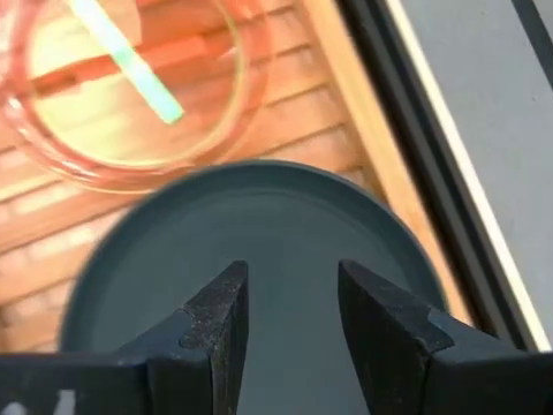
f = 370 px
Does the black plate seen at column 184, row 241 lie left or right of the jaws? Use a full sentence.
From the hand's current position, the black plate seen at column 184, row 241 is to the left.
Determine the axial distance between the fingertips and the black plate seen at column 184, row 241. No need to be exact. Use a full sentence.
Along the tool axis, the black plate seen at column 184, row 241 sits beyond the tool tip by 91 millimeters.
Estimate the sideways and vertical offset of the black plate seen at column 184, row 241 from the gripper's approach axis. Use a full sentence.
In the end effector's frame, pointing the fingers straight at the black plate seen at column 184, row 241 calls for a shift of 54 millimeters left and 33 millimeters down.
